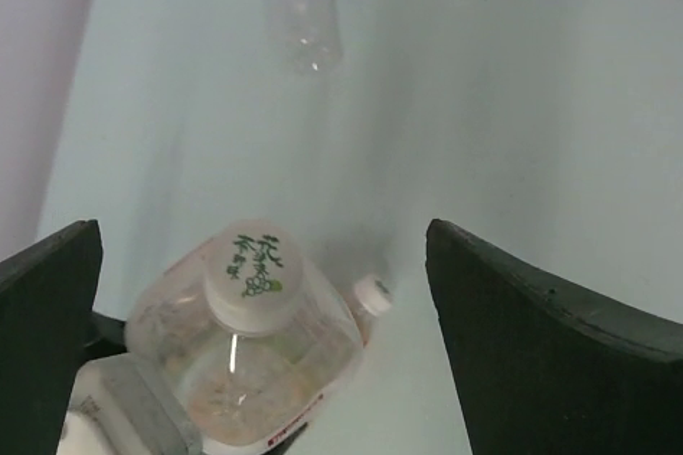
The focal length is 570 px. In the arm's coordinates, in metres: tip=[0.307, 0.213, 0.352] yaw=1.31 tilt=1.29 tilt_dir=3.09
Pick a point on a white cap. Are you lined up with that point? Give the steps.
White cap: at (254, 265)
Where the gripper would land if lowered straight down: (544, 315)
Error right in the image ≈ -0.014 m
Error up in the image ≈ -0.005 m, after correcting for the viewing angle (in raw pixels, the point is above the landing spot)
Image right, in the arm's axes = (cos(yaw), sin(yaw)) = (cos(1.31), sin(1.31)) = (0.258, 0.966)
Image up, in the arm's axes = (-sin(yaw), cos(yaw)) = (-0.966, 0.258)
Move = error right × image right + error up × image up = -0.014 × (0.258, 0.966) + (-0.005) × (-0.966, 0.258) = (0.001, -0.015) m
Target = tip + move = (0.307, 0.213) + (0.001, -0.015) = (0.308, 0.198) m
Length of the move = √(0.001² + (-0.015)²) = 0.015 m
Lined up (within 0.02 m)? 0.015 < 0.02, so yes
